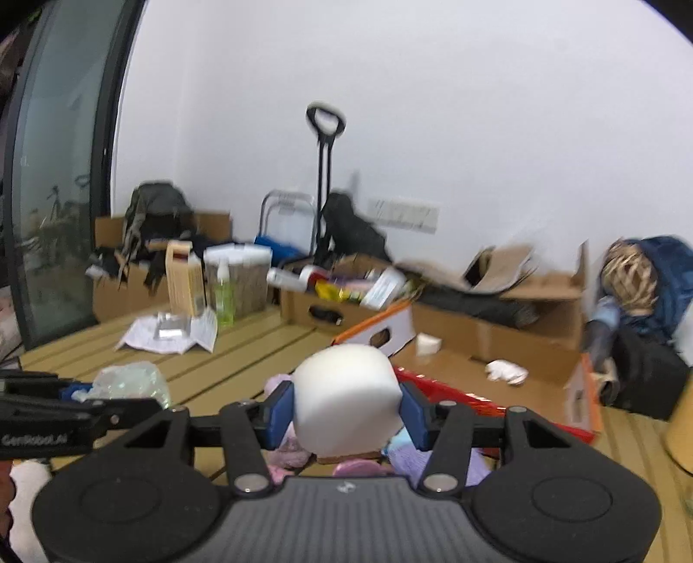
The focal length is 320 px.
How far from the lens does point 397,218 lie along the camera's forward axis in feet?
3.551

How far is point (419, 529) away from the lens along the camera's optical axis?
0.043 metres

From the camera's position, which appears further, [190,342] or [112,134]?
[112,134]

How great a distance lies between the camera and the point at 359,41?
0.915 m

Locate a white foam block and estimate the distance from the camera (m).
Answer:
[347, 405], 0.119 m

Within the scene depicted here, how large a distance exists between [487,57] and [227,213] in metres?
1.305

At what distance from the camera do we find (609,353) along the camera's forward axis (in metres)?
0.488

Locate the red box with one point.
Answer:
[455, 394]

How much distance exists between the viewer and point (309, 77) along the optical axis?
3.463 feet

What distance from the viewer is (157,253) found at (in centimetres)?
91.2

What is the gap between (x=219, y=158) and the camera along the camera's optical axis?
138.2cm

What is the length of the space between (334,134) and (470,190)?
46.3 centimetres

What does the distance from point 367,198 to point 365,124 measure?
286 mm

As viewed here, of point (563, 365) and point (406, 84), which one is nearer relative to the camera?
point (563, 365)

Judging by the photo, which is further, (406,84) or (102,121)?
(102,121)

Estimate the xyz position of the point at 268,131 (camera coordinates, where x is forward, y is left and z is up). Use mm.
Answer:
(1216, 346, 795)

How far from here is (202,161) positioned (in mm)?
1437

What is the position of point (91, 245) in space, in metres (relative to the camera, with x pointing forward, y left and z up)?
(1.355, 1.435, 0.381)

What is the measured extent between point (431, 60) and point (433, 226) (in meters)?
0.615
